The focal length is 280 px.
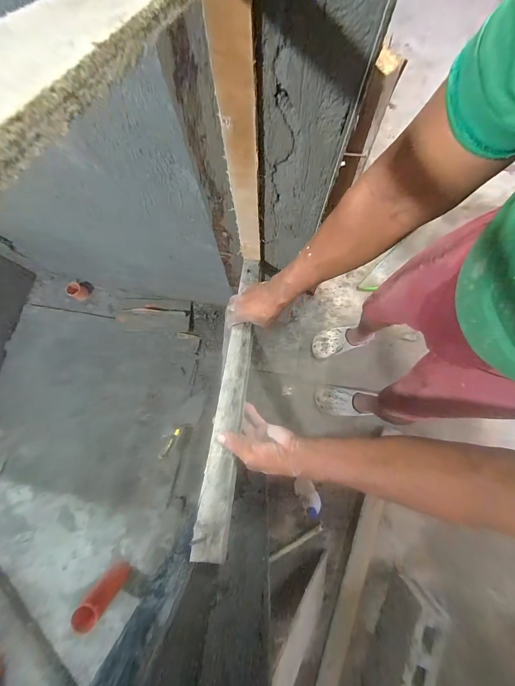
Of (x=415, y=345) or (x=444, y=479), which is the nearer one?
(x=444, y=479)

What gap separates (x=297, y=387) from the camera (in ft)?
4.070

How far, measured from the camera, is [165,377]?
1243 mm

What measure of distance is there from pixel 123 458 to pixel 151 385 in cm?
32.5

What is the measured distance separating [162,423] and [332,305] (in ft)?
3.078

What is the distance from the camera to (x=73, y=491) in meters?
1.200

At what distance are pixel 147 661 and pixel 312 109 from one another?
574mm

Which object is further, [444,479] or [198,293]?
[198,293]

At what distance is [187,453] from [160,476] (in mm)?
160

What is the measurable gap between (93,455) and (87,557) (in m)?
0.398

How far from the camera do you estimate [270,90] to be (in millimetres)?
306

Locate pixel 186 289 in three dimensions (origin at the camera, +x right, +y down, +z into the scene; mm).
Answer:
(-291, -219, 1137)

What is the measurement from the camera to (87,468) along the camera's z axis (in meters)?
1.186

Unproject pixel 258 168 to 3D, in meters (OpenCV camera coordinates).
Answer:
(0.001, -0.252, 0.399)

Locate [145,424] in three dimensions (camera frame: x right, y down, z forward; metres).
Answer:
(-0.486, 0.353, 1.198)

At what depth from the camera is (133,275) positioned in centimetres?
100.9

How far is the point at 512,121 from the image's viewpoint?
186mm

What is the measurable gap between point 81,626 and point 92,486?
46.2cm

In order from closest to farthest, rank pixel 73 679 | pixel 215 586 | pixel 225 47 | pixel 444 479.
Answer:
pixel 225 47, pixel 444 479, pixel 215 586, pixel 73 679

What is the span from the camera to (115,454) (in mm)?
1190

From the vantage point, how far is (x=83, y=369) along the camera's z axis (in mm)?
1241

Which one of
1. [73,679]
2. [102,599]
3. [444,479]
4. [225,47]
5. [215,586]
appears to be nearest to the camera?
[225,47]

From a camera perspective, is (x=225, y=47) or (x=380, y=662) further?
(x=380, y=662)
